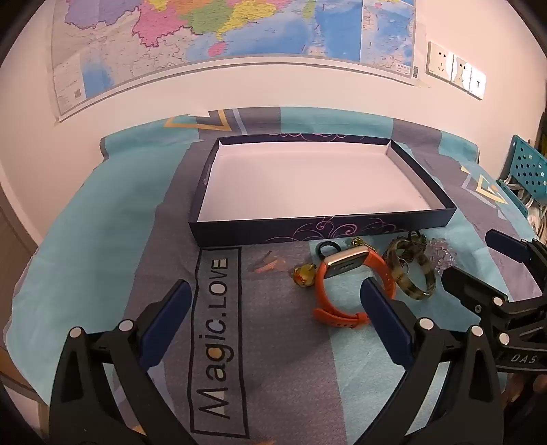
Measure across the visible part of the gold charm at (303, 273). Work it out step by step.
Real size ≈ 1.9 cm
Opposite edges: (303, 263), (303, 287)
Apparent size = 287 − 263 = 24 px
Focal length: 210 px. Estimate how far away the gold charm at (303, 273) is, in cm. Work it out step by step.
Depth = focal length × real size / apparent size = 210 × 1.9 / 24 = 16.6 cm
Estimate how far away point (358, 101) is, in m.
0.370
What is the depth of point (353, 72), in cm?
32.7
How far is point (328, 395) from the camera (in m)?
0.100
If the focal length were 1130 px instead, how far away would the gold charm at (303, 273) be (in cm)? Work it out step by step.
Depth = focal length × real size / apparent size = 1130 × 1.9 / 24 = 89.5 cm
